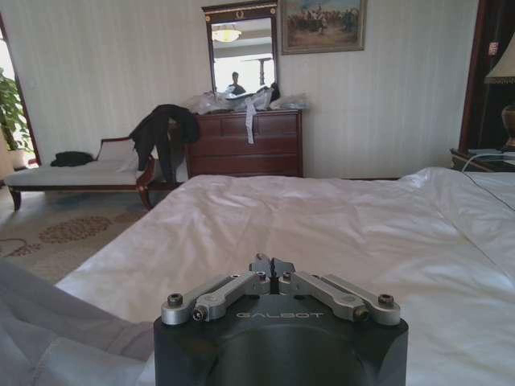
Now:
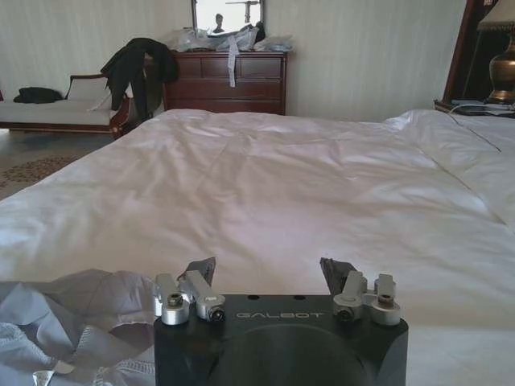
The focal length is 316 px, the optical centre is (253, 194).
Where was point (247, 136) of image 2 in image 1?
[269, 205]
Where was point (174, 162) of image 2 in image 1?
[202, 239]
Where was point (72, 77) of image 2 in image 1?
[102, 140]
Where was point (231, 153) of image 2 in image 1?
[255, 226]
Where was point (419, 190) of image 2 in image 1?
[443, 267]
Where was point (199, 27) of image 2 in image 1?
[218, 89]
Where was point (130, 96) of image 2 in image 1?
[156, 157]
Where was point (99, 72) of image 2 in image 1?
[127, 136]
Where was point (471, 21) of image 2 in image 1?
[477, 72]
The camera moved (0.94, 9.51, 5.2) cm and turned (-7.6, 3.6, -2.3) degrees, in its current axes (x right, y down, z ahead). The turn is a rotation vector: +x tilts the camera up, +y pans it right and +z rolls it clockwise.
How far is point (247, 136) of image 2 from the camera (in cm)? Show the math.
Match in image 1: (269, 205)
Lens distortion: small
Corrected for the turn = (269, 205) rotated by (7.6, -3.6, 2.3) degrees = (250, 163)
Shift in y = 163 − 136 = 27 px
Pixels from centre = 163 − 194 = -31 px
Depth = (focal length × move down − pixels from centre × move ahead) / shift = (316 × 9.51 − (-31) × 5.2) / 27 = (3005.16 − (-161.2)) / 27 = 3166.36 / 27 = 117.3 cm
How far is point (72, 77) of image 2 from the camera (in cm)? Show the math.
Match in image 1: (102, 140)
Lens distortion: small
Corrected for the turn = (102, 140) rotated by (7.6, -3.6, 2.3) degrees = (74, 86)
Shift in y = 86 − 77 = 9 px, too small to triangulate
Depth ≈ 349.3 cm
